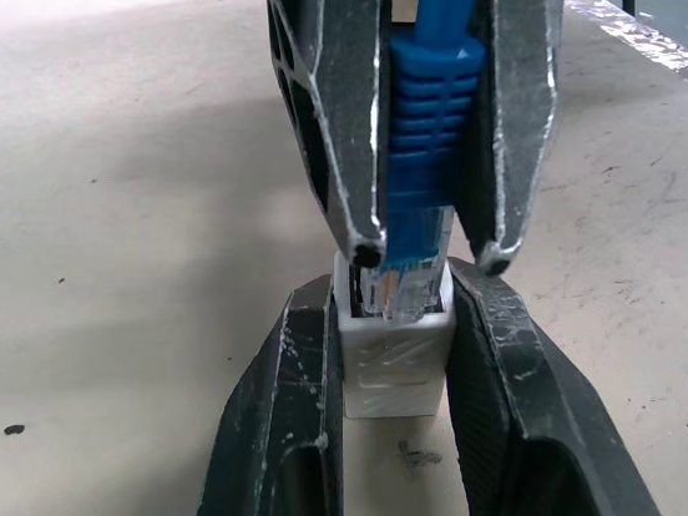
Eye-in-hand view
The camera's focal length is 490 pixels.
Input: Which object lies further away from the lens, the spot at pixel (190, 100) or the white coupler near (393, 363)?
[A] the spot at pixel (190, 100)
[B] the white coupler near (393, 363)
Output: [A] the spot at pixel (190, 100)
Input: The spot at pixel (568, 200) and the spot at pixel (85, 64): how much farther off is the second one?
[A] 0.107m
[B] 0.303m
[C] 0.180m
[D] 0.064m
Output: [D] 0.064m
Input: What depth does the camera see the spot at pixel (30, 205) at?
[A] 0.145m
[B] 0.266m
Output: [A] 0.145m
